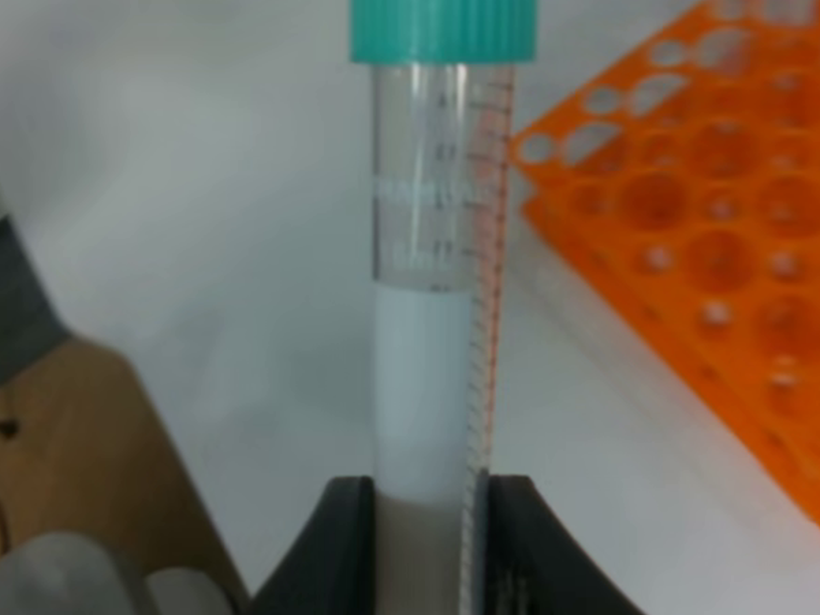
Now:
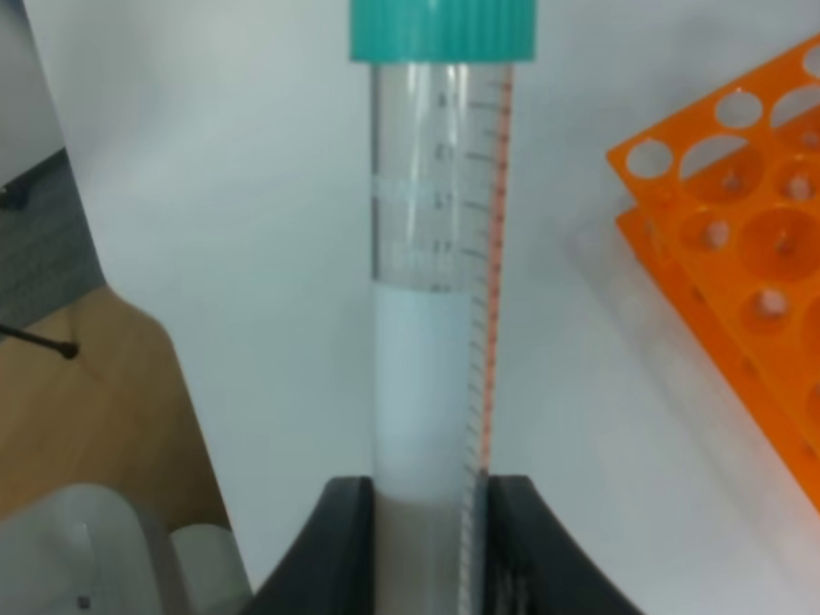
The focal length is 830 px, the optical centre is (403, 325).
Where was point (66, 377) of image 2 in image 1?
[8, 458]
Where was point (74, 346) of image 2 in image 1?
[14, 424]
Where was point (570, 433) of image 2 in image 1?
[502, 392]
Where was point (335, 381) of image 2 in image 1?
[290, 379]
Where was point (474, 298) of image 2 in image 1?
moved
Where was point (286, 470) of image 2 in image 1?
[255, 462]
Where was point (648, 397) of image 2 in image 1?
[563, 351]
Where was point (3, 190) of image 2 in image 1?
out of view
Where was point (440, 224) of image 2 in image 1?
moved
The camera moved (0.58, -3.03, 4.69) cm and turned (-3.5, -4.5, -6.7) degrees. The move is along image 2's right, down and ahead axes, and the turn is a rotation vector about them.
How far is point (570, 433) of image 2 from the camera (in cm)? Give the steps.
In image 1: (502, 392)
Lens distortion: small
Without the rotation = (502, 392) rotated by (3.5, 4.5, 6.7) degrees = (563, 357)
Shift in y = 357 - 433 = -76 px
Pixels from centre = 357 - 325 = 32 px
Depth = (focal length × move down - pixels from centre × move ahead) / shift = (830 × (-3.03) - 32 × 4.69) / (-76) = (-2514.9 - 150.08) / (-76) = -2664.98 / (-76) = 35.1 cm
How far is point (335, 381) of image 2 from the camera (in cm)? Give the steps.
In image 1: (290, 379)
Lens distortion: small
Without the rotation = (290, 379) rotated by (3.5, 4.5, 6.7) degrees = (353, 318)
Shift in y = 318 - 381 = -63 px
Pixels from centre = 318 - 325 = -7 px
Depth = (focal length × move down - pixels from centre × move ahead) / shift = (830 × (-3.03) - (-7) × 4.69) / (-63) = (-2514.9 - (-32.83)) / (-63) = -2482.07 / (-63) = 39.4 cm
